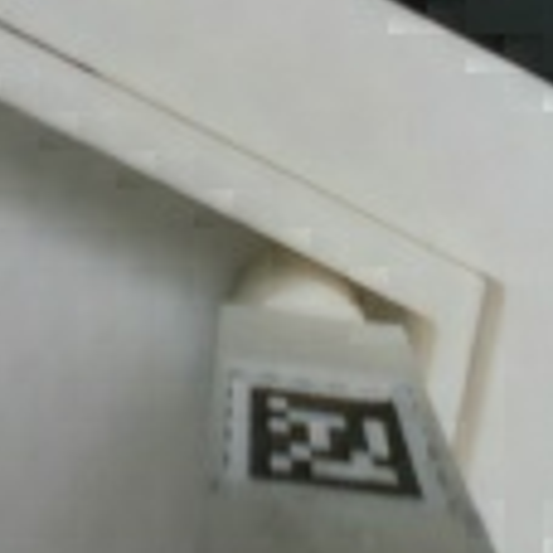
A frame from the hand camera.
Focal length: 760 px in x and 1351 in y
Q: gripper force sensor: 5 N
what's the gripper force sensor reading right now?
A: the gripper force sensor reads 5 N.
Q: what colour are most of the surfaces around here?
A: white or off-white
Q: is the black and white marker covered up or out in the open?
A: it's out in the open, with nothing covering it.
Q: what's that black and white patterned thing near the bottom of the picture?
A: it's a square-style printed marker tag, a bit like a simple qr code.
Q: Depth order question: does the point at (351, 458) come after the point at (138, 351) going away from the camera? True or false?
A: false
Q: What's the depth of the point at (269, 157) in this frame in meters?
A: 0.133
